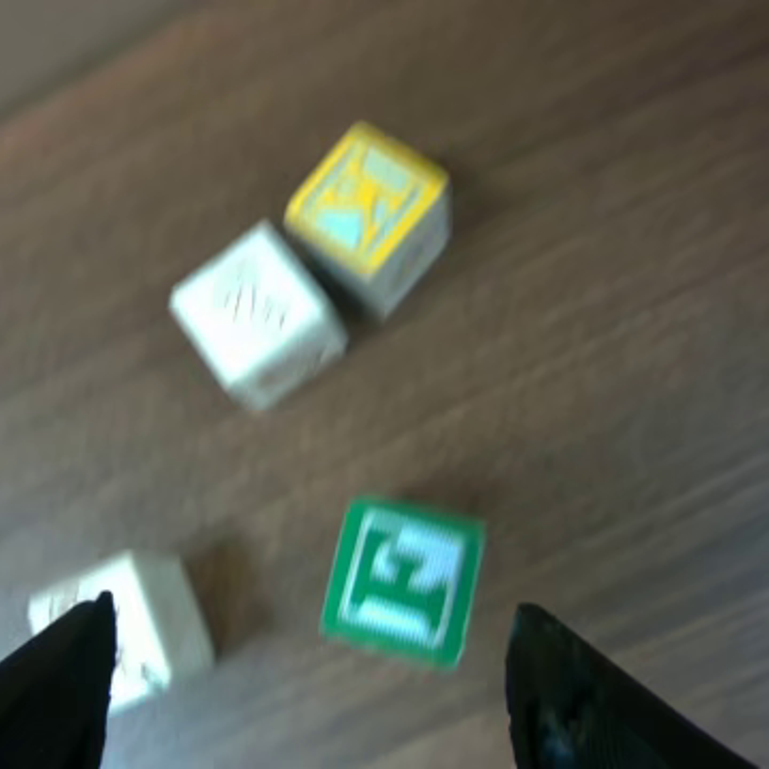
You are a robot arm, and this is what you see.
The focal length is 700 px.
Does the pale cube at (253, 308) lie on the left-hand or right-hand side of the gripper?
left
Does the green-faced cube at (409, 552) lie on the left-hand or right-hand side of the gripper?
right
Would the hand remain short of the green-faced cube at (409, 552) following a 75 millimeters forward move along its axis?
no
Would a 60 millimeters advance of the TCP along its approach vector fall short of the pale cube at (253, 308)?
yes
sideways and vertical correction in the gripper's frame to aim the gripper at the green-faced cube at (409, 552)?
right 21 millimeters and down 23 millimeters
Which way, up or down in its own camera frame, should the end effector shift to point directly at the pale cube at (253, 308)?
up
